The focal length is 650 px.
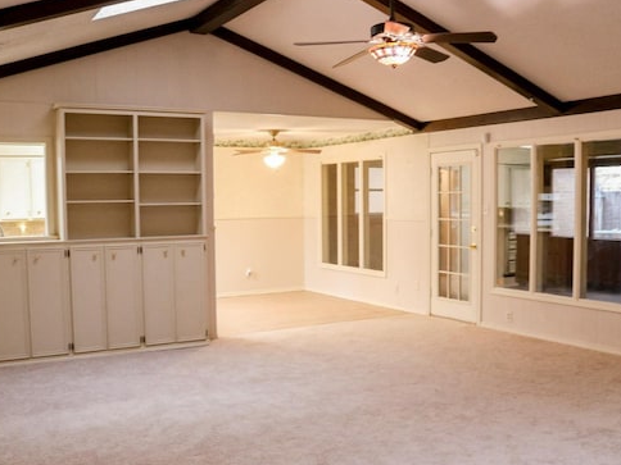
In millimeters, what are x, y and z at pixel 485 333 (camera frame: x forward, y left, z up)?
(7080, -1896, -1100)

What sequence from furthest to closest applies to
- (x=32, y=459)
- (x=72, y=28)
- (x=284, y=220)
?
(x=284, y=220)
(x=72, y=28)
(x=32, y=459)

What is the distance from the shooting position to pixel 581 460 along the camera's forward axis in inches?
143

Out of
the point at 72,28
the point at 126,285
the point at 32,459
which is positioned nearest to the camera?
the point at 32,459

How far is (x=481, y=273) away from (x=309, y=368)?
9.13 ft

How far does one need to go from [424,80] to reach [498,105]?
0.88 metres

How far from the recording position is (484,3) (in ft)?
16.5

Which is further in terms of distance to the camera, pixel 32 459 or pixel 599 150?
pixel 599 150

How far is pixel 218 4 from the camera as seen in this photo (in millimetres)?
5907

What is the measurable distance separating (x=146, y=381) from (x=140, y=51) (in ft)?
10.6

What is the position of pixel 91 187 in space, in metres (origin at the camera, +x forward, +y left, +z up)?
(6.37, 2.16, 0.44)

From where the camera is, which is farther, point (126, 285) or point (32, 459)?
point (126, 285)

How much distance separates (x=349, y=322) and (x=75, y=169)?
3580mm

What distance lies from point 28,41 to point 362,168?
5345 mm

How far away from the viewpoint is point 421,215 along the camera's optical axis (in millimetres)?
8341

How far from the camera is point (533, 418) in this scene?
4333 mm

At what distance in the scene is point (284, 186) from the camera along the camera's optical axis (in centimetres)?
1059

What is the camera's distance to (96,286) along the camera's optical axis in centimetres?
607

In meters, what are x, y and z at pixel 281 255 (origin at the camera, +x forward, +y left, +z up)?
(10.55, 0.47, -0.38)

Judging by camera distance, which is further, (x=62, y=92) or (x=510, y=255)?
(x=510, y=255)

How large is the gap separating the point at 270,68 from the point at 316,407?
3.94m

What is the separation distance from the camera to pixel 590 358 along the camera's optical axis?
5.95 metres

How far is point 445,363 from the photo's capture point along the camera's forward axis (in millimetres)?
5827
